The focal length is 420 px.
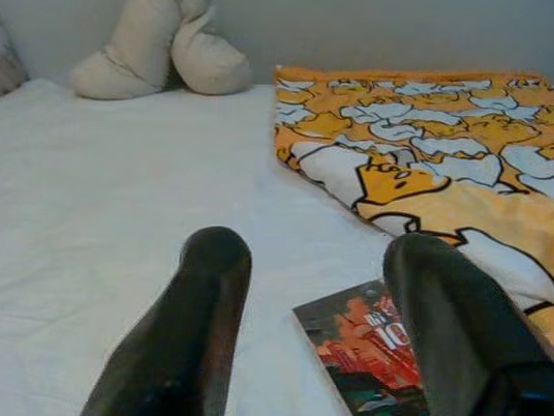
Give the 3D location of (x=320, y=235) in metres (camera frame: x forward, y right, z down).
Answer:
(0.489, 0.052, 0.032)

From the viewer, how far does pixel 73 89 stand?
107.8 cm

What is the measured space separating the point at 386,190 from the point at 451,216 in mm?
89

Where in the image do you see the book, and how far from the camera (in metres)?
[379,376], 0.299 metres

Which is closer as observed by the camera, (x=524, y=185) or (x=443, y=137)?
(x=524, y=185)

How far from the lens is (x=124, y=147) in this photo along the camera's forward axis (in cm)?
76.5

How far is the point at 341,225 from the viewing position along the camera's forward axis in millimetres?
505

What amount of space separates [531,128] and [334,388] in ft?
2.33

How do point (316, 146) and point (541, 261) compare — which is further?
point (316, 146)

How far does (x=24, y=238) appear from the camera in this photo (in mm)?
506

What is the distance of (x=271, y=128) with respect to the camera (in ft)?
2.74

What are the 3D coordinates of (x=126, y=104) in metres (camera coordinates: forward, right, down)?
(1.015, -0.357, -0.247)

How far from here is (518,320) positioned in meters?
0.07

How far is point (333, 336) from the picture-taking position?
338 millimetres

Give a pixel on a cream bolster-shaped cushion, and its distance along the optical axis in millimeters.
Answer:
(163, 43), 1073 millimeters

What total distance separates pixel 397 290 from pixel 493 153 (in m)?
0.67

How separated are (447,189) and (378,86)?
66.3cm

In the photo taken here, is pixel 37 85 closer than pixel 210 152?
No

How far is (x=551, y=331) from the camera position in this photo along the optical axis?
0.32m
